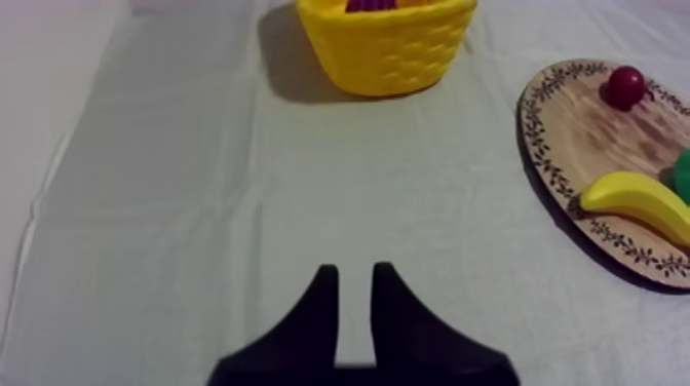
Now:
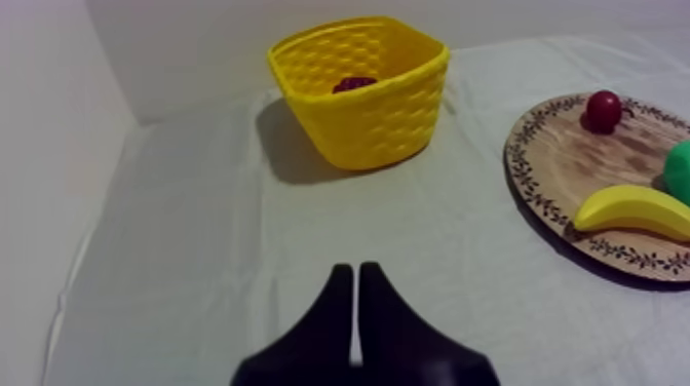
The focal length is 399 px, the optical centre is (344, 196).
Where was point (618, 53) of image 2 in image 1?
[646, 29]
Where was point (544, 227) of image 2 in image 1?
[548, 196]
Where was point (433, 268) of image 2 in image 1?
[430, 218]
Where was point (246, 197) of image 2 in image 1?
[239, 109]
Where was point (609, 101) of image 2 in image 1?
[633, 78]
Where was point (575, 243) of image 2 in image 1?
[577, 221]
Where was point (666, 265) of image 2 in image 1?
[659, 265]
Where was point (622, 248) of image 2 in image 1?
[621, 237]
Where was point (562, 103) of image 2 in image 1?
[584, 66]
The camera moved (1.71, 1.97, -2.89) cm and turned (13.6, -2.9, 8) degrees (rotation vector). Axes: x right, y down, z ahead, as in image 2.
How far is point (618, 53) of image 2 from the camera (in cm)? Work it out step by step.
Match in image 1: (646, 29)
Lens distortion: too large to triangulate
Depth: about 59.1 cm
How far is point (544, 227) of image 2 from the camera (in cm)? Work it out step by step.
Match in image 1: (548, 196)
Lens distortion: too large to triangulate
Depth: about 35.1 cm
